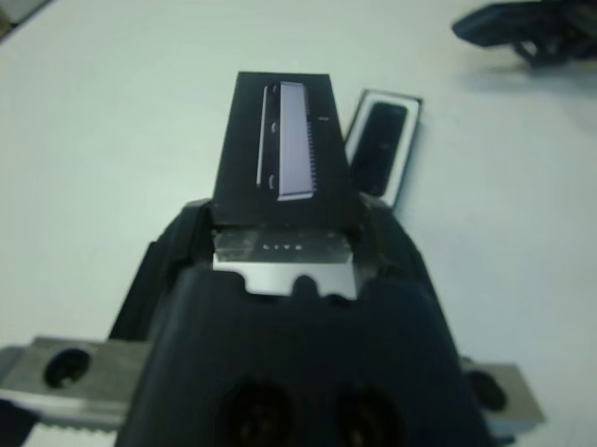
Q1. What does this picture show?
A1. A gripper is at a black box with a picture on its front, above a white surface where a small dark and silver rectangular object lies.

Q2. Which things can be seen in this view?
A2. A dark gripper, a black box with a printed picture, a small silver-edged dark rectangle, a white surface and a dark object in the top right corner.

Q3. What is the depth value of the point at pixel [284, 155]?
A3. approx. 11.6 centimeters

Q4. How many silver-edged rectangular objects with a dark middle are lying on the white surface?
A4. Just one

